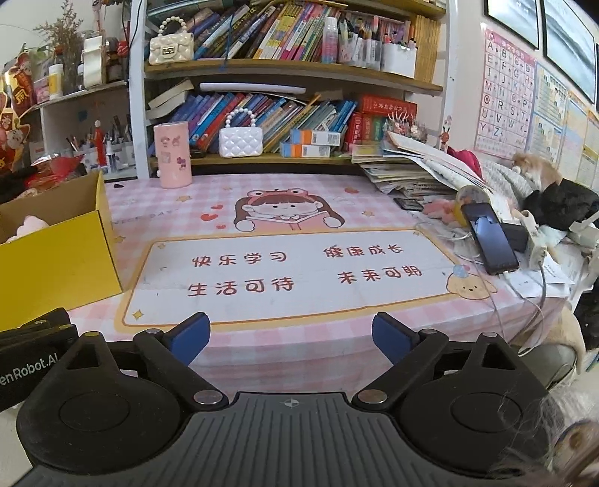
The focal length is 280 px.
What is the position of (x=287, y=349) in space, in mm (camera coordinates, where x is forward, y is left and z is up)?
(278, 3, -104)

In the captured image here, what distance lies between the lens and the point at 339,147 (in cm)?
85.1

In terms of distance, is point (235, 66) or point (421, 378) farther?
point (235, 66)

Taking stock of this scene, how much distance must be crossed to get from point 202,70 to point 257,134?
0.27m

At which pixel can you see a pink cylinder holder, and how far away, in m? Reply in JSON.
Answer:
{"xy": [172, 154], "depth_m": 0.606}

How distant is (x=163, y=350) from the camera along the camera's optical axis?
2.96 inches

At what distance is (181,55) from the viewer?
571 mm

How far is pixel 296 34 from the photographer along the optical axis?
2.116 feet

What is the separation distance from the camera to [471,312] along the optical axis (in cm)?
31.8

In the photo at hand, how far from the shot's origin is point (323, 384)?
301 millimetres

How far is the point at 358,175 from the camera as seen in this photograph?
81.2cm

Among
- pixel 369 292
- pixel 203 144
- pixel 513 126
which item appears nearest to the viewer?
pixel 369 292

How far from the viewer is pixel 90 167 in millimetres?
768

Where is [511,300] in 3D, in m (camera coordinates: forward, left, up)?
(0.335, -0.350, -0.081)

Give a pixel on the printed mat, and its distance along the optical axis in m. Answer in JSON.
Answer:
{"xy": [292, 273], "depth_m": 0.381}

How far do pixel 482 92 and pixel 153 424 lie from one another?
1553 millimetres

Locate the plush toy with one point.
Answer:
(29, 224)

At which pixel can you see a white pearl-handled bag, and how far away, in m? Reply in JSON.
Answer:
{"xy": [241, 140], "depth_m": 0.740}

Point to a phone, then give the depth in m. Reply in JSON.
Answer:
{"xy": [490, 235], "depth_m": 0.427}

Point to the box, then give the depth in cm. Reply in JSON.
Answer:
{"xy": [56, 258], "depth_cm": 23.8}

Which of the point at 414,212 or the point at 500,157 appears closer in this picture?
the point at 414,212

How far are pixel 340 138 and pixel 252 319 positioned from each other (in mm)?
709

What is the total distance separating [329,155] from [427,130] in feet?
1.25
